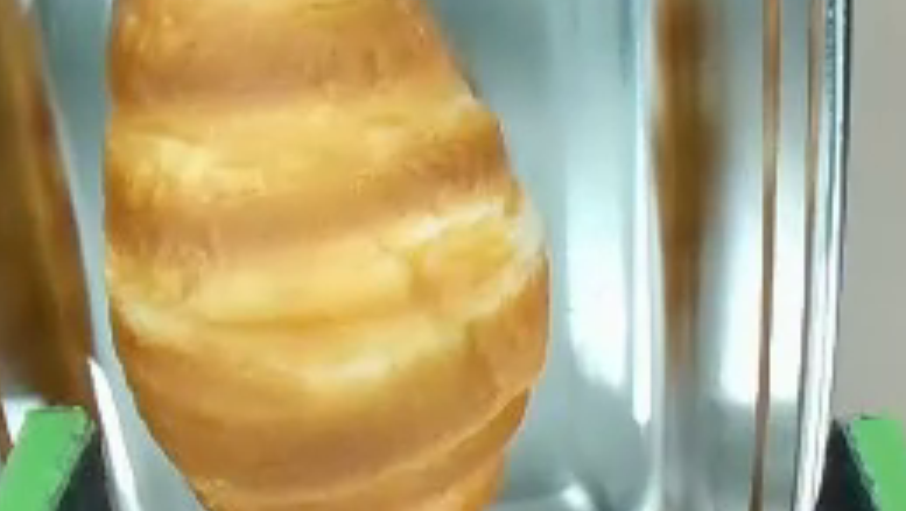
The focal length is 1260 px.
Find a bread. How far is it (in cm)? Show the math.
Position in the image: (323, 250)
Edges: (106, 255), (543, 255)
Apparent size = 543 - 106 = 437 px
True size ≈ 6.6 cm
Distance = focal length · true size / apparent size = 1260 · 6.6 / 437 = 19.0 cm
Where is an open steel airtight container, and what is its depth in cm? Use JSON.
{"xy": [813, 92], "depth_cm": 16.6}
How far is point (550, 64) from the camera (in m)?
0.21
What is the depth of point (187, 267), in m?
0.17
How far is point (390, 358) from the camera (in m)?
0.18
